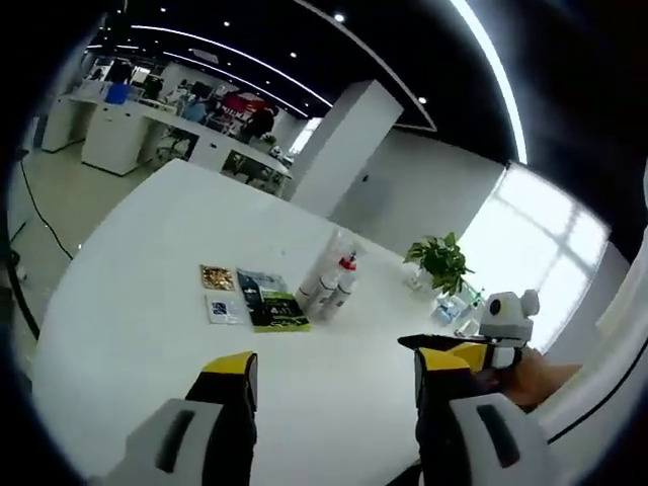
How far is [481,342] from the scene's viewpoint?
21.9cm

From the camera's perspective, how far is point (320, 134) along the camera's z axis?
2639 mm

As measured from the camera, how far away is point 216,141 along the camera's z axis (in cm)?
178.1

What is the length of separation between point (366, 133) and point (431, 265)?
2.307 metres

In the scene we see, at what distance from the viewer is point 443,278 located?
3.306ft

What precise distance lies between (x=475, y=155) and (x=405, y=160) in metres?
1.188

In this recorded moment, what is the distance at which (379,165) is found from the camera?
3.491 m

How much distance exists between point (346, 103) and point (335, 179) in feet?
3.743

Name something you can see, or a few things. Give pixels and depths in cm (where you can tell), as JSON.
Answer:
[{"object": "white tube", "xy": [322, 271], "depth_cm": 40.3}, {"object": "red collar", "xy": [347, 263], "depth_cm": 43.0}, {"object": "potted plant", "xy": [443, 263], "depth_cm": 100.9}, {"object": "wide pillar", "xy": [339, 152], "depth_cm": 261.0}, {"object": "white table", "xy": [132, 334]}]

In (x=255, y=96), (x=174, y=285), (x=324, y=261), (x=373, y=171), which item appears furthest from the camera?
(x=255, y=96)

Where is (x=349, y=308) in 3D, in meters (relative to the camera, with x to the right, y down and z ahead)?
(0.042, 0.135, 0.553)

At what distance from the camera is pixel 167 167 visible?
0.584 meters

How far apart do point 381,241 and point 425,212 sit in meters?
0.798

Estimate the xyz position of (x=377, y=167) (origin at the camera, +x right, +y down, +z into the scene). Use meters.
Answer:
(0.771, -1.588, 3.516)

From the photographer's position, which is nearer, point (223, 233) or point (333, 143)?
point (223, 233)

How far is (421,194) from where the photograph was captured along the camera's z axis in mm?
2802

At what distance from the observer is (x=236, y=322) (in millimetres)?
301

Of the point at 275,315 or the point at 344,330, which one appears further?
the point at 344,330
